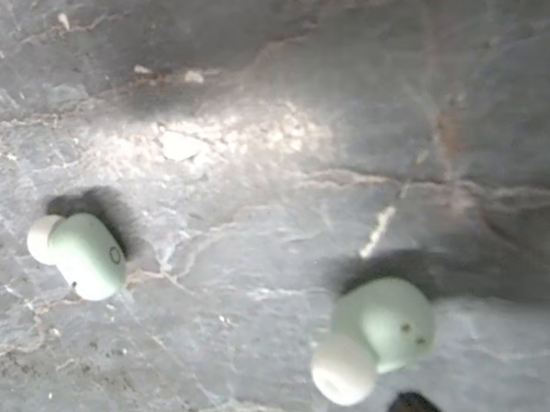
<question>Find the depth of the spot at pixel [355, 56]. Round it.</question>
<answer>0.10 meters or so.</answer>
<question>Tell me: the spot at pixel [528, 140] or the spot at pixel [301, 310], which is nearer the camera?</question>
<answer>It looks like the spot at pixel [528, 140] is nearer.</answer>
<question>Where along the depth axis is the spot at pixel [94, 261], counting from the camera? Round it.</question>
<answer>The camera is 0.13 meters from the spot at pixel [94, 261].</answer>
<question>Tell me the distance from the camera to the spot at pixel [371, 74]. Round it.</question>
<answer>Estimated at 0.10 meters.</answer>
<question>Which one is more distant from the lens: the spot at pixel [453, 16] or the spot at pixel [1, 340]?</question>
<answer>The spot at pixel [1, 340] is the farther one.</answer>
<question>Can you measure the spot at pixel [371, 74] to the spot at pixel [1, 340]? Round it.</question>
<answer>approx 0.14 meters</answer>
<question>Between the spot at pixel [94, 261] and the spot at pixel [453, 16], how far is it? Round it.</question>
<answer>It's about 0.09 meters.</answer>
